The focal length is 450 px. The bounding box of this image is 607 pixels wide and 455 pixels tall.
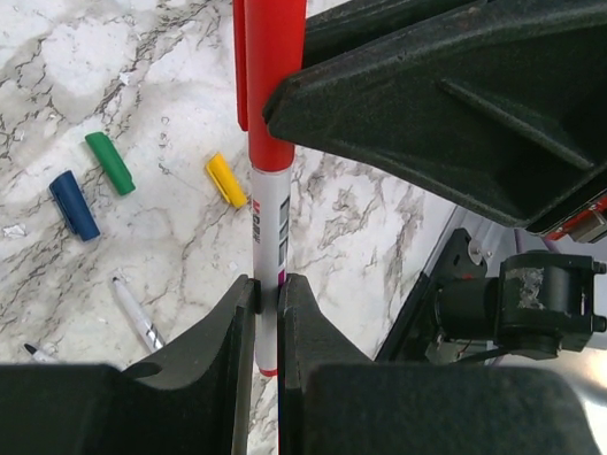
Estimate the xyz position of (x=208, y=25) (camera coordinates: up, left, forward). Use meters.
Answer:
(0.157, 0.074, 0.347)

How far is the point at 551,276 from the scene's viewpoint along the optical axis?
0.371 m

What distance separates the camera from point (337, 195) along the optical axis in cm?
41.1

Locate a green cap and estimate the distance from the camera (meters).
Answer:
(109, 161), 0.274 meters

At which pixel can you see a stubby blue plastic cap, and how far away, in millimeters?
(73,203), 257 millimeters

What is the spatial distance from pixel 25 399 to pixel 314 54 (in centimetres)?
8.2

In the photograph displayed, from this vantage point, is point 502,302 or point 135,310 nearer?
point 135,310

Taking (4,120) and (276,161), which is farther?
(4,120)

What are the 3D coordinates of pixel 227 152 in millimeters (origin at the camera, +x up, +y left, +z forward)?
(57, 58, 341)

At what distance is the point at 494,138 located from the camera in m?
0.113

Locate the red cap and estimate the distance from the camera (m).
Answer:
(270, 51), 0.086 m

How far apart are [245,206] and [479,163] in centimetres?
24.4

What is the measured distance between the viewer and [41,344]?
0.803 ft

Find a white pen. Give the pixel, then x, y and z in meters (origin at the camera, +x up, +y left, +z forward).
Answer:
(267,224), at (0.001, 0.009, 0.117)

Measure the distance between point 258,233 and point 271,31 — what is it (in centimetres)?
5.4

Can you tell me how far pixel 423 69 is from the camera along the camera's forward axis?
9.1 centimetres

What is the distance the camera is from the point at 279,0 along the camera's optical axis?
0.261ft

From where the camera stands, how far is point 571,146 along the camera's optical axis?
0.360 feet

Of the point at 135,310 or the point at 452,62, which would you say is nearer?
the point at 452,62

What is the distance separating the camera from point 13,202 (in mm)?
245

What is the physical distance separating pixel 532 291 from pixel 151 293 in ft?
0.982

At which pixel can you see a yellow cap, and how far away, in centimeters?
[224, 180], 32.7 centimeters
